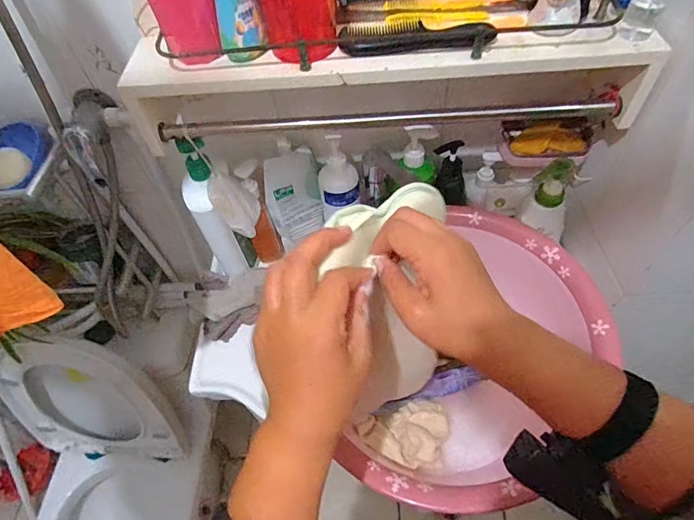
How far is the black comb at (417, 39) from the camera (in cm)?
48.2
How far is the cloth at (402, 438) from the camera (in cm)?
55.4
